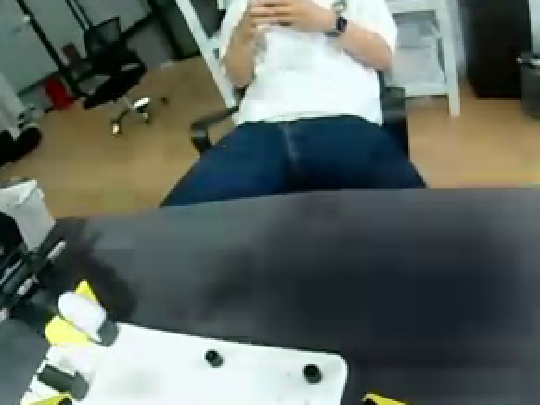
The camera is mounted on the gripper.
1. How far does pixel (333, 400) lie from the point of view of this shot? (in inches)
9.3 in
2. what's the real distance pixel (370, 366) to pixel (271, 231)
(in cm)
17.8 cm
